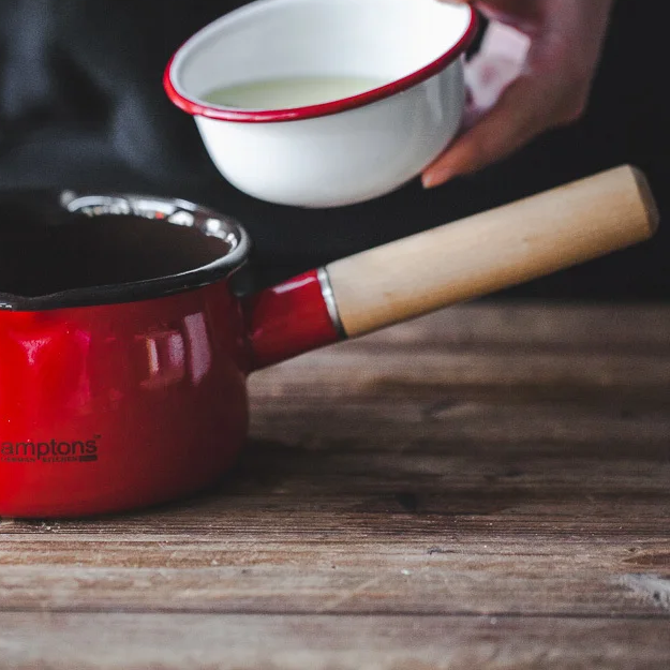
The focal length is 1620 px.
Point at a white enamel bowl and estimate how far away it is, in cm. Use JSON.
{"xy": [346, 122], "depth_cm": 55.2}
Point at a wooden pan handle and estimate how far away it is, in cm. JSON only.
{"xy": [491, 250], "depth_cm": 55.9}
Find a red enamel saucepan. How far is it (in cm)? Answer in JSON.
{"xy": [134, 335], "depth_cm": 53.2}
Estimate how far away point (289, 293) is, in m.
0.579
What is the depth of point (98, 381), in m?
0.529
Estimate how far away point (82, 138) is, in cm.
78.1
